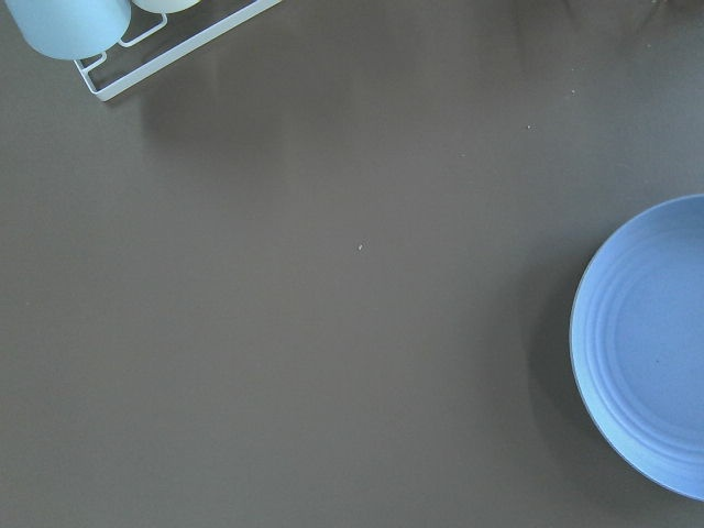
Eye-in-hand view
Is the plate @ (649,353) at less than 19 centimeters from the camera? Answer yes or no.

no

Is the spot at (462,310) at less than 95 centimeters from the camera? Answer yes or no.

yes

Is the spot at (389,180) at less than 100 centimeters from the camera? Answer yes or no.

yes

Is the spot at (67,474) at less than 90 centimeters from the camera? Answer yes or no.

yes

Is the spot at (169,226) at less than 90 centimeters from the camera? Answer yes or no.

yes

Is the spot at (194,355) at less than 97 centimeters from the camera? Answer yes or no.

yes

